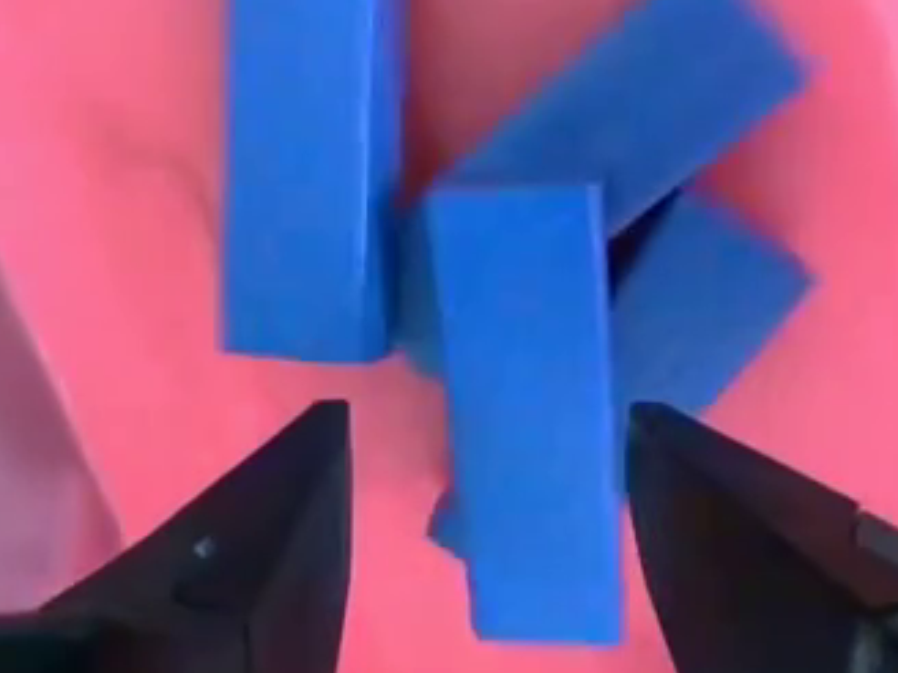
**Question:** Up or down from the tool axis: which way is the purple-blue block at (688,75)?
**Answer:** up

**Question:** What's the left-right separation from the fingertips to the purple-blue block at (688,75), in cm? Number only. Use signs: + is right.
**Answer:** +2.6

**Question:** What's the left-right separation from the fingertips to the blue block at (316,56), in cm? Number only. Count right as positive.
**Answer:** -2.7

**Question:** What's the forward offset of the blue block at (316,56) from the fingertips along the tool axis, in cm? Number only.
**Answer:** 3.8

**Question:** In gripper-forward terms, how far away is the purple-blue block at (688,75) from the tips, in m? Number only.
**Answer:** 0.033

